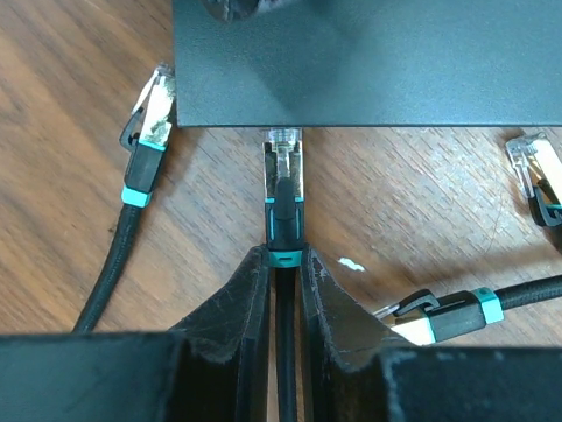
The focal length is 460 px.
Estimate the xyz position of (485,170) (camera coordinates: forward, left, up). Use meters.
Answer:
(0.143, -0.065, 0.013)

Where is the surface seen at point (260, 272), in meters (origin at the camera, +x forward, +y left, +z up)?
(0.119, 0.005, -0.016)

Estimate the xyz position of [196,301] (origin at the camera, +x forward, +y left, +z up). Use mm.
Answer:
(164, 30, -32)

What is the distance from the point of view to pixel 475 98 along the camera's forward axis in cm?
11.5

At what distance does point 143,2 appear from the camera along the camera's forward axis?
0.145m

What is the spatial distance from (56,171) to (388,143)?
0.374 ft

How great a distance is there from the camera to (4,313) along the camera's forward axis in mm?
175

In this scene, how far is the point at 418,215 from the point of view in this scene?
148mm

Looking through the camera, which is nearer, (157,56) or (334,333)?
(334,333)

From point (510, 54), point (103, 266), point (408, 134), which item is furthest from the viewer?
point (103, 266)

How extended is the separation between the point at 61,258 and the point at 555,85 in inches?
6.52

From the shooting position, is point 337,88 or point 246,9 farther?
point 337,88

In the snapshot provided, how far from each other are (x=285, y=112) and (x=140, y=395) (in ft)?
0.313

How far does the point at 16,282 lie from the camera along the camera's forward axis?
0.562ft

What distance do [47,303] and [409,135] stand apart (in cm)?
14.3

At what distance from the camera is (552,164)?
0.133m

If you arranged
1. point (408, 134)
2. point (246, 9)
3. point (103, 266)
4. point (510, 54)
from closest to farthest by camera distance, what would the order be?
1. point (246, 9)
2. point (510, 54)
3. point (408, 134)
4. point (103, 266)

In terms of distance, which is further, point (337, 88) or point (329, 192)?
point (329, 192)

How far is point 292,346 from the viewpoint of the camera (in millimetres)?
147

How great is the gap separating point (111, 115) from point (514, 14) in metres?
0.124

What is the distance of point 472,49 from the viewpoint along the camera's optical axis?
112mm

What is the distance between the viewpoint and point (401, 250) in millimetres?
151

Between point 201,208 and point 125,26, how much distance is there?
2.51 inches
